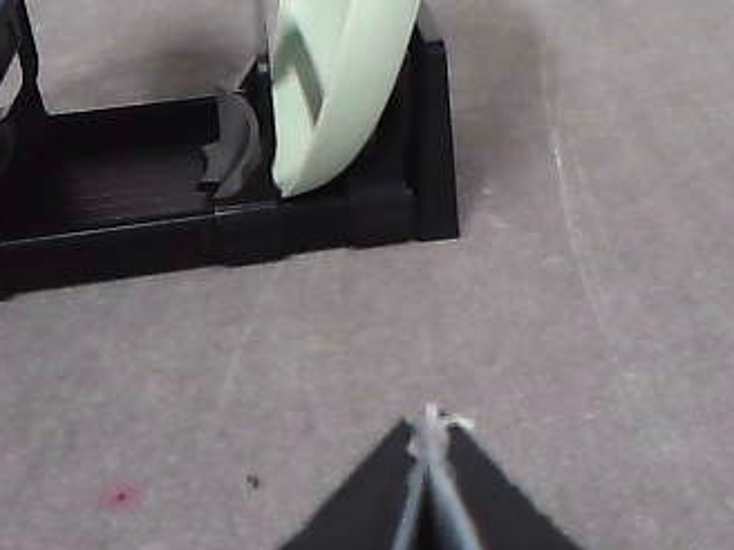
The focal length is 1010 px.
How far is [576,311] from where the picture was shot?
34.3cm

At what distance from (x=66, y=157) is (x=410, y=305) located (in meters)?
0.193

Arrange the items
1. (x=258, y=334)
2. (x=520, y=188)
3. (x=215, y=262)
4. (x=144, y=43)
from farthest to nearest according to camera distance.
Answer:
(x=144, y=43) > (x=520, y=188) > (x=215, y=262) > (x=258, y=334)

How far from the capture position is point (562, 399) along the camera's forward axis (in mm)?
308

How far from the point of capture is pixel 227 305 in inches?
14.37

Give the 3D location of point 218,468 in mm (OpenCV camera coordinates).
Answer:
(-43, 56, 299)

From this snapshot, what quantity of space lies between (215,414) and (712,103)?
0.912ft

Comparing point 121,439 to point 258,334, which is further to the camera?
point 258,334

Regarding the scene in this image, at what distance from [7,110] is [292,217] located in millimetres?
140

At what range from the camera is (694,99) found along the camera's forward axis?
463mm

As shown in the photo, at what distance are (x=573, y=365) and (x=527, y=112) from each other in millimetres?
182

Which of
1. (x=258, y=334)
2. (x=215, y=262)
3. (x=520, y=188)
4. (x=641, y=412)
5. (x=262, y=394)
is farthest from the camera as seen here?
(x=520, y=188)

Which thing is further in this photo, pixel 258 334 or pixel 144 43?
pixel 144 43

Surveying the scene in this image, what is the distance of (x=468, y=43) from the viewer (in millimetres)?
542

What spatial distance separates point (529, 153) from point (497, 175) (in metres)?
0.024

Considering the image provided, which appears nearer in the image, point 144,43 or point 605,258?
point 605,258

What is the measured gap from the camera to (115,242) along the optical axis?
1.241 ft

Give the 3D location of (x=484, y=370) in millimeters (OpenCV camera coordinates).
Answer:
(38, 31, 322)

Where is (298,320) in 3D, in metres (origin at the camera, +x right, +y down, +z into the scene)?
(-0.024, 0.016, 0.353)

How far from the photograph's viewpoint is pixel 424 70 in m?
0.351

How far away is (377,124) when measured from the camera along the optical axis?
368 mm

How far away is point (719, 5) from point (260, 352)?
1.193 feet

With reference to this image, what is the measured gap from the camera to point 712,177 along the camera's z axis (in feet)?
1.328
